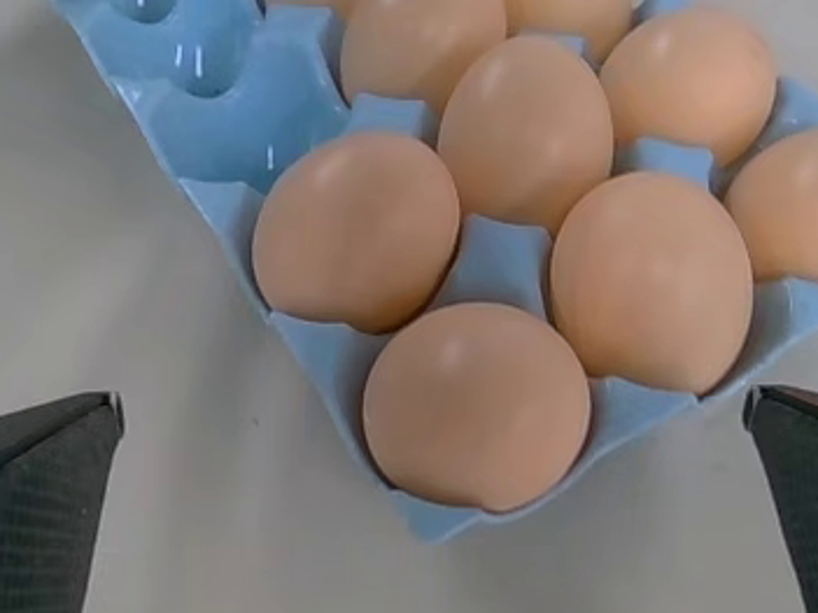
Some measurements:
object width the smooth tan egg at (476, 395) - 0.027m
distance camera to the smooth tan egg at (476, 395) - 0.109m
